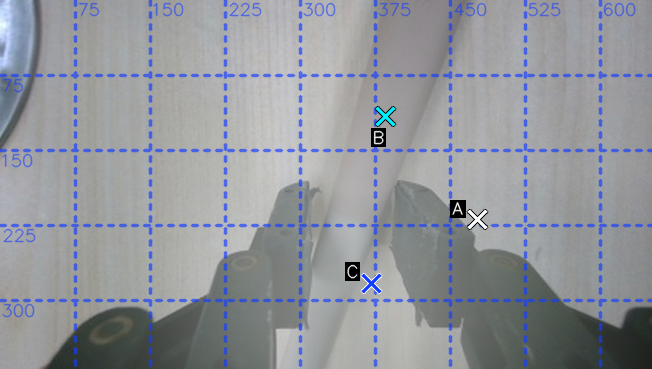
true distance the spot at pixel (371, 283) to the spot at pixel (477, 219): 1.7 inches
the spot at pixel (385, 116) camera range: 4.0 inches
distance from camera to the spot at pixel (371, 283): 4.6 inches
